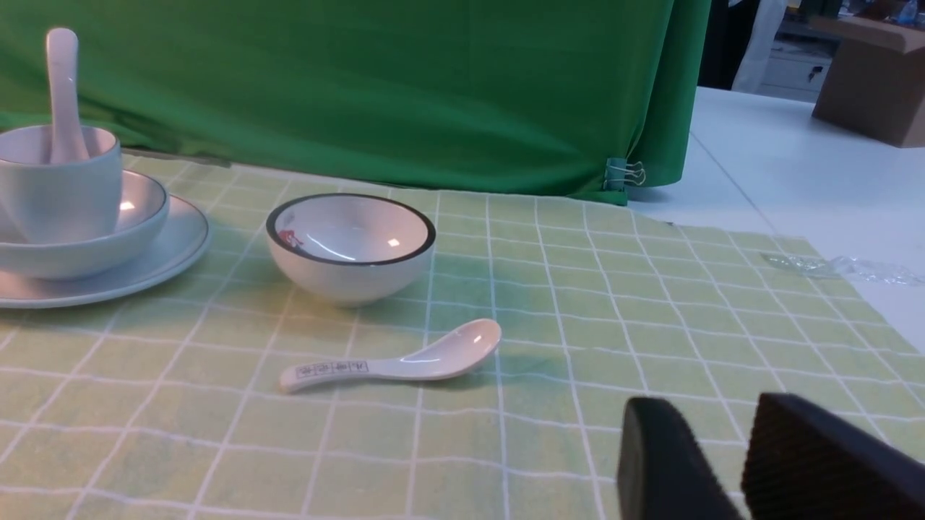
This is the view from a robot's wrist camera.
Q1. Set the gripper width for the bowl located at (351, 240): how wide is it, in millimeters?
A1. 97 millimeters

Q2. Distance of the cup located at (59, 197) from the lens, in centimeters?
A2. 39.4 centimeters

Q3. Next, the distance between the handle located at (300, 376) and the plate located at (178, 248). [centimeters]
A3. 16.5 centimeters

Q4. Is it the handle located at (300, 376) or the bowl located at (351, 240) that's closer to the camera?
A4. the handle

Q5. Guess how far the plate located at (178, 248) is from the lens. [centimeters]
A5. 44.6 centimeters

